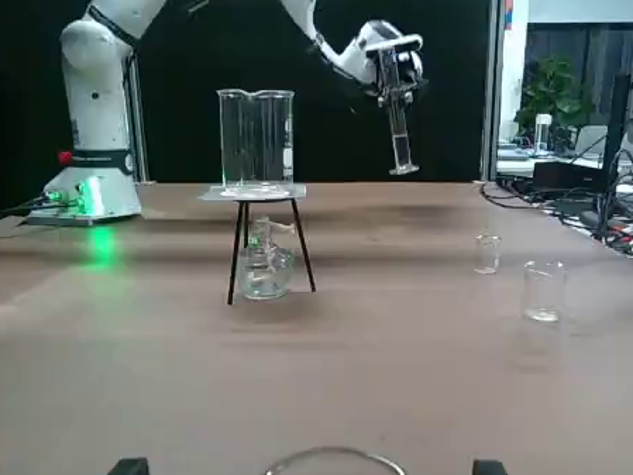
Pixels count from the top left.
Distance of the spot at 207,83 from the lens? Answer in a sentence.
It's roughly 5.9 ft from the lens.

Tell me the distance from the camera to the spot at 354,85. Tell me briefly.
Around 3.5 ft.

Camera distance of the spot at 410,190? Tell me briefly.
Looks like 5.4 ft.

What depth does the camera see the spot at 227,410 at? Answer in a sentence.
It's roughly 1.4 ft from the lens.

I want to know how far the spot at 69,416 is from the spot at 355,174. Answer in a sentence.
They're about 4.9 ft apart.

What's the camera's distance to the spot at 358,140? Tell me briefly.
5.9 ft.

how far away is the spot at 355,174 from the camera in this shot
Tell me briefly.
6.0 ft or so.

